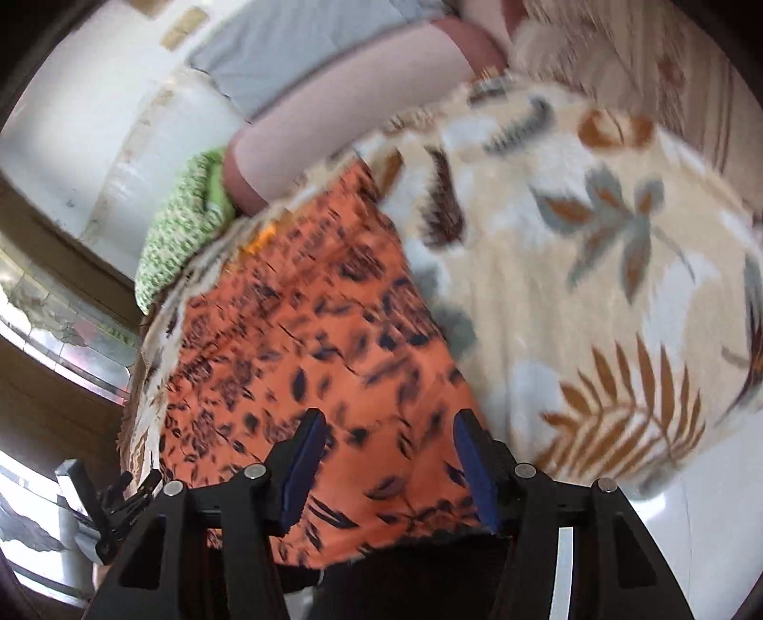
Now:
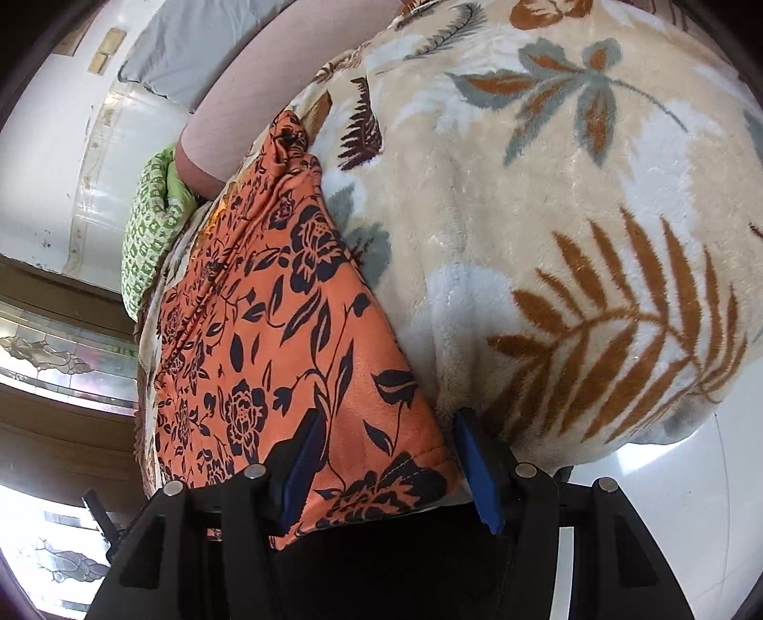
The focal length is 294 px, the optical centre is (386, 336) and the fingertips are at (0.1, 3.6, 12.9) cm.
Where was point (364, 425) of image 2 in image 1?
[444, 465]
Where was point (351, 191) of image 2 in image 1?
[436, 272]
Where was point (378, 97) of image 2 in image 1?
[467, 189]
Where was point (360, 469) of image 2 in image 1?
[433, 499]
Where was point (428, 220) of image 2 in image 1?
[515, 325]
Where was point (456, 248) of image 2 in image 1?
[531, 349]
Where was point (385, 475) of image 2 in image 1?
[458, 504]
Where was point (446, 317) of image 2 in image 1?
[519, 396]
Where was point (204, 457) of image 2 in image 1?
[231, 471]
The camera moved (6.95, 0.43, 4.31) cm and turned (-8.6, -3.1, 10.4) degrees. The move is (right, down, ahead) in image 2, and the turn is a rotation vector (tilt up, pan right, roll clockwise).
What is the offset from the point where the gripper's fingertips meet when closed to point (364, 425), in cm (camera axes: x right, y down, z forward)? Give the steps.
Same point in image 1: (444, 465)
Lens distortion: too large to triangulate
Depth by eye ~ 13.2 cm
Right of the camera ~ -1.0 cm
Down from the camera ~ 4.2 cm
From the fingertips = (right, down, depth) - fingertips = (-1.0, 4.2, 13.2) - (0.1, 3.6, 12.9) = (-1.1, 0.6, 0.3) cm
Between the fingers? yes
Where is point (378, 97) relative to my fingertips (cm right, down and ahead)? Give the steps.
Same point in image 1: (467, 189)
Lens distortion: too large to triangulate
Depth by eye ~ 18.2 cm
Right of the camera ~ -0.7 cm
Down from the camera ~ -19.6 cm
From the fingertips = (right, down, depth) - fingertips = (-0.7, -19.6, 18.2) - (0.1, 3.6, 12.9) = (-0.8, -23.2, 5.3) cm
Between the fingers? no
